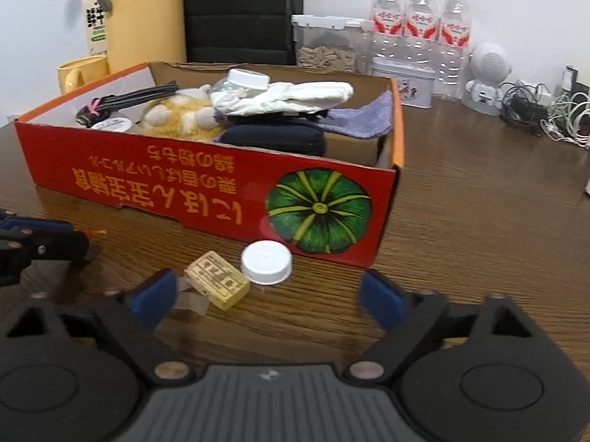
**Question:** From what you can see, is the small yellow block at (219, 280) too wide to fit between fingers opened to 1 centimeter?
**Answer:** yes

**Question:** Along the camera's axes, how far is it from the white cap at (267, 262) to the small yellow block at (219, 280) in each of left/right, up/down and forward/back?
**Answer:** left 2.5 centimeters / down 0.7 centimeters / back 1.5 centimeters

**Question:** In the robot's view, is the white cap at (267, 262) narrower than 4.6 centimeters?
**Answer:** yes

